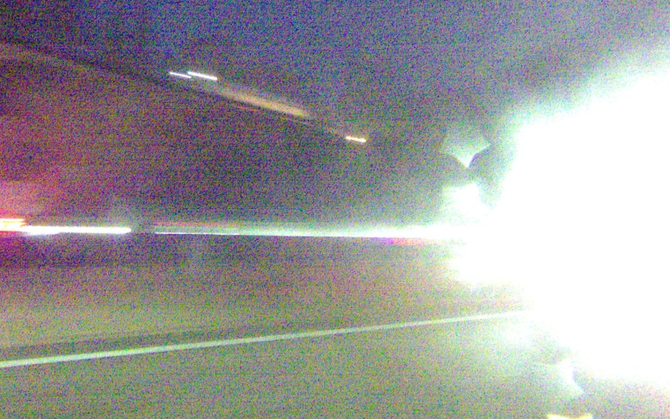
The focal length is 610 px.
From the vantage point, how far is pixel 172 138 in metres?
30.7

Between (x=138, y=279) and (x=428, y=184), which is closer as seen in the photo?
(x=138, y=279)

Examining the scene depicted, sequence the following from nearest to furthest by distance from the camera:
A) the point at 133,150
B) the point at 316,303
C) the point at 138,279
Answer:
the point at 138,279 → the point at 316,303 → the point at 133,150

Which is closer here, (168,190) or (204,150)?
(168,190)

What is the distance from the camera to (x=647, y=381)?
6.73m

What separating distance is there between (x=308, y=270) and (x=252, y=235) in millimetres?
2232

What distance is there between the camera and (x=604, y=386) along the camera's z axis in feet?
21.0

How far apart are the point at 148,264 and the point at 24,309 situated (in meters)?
1.77

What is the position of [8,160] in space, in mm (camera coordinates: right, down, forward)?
(-12804, -1877, 22326)

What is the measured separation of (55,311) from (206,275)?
2.29 m

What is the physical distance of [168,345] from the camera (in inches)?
287

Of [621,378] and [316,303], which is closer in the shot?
[621,378]

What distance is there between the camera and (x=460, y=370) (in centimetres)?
676

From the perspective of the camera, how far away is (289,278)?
32.6 feet

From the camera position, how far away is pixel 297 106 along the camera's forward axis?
53427 millimetres

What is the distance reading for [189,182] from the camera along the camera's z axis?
3046 centimetres

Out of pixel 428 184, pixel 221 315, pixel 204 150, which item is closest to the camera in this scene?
pixel 221 315

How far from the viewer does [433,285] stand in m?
12.5

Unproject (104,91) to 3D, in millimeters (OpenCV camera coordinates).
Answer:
(-10414, -5169, 26423)

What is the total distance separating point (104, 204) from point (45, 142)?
12.2 ft

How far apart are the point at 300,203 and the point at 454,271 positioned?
21.4 metres

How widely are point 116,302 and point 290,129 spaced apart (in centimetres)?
3332

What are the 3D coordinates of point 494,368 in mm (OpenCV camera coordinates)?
(1699, 1664, 6891)
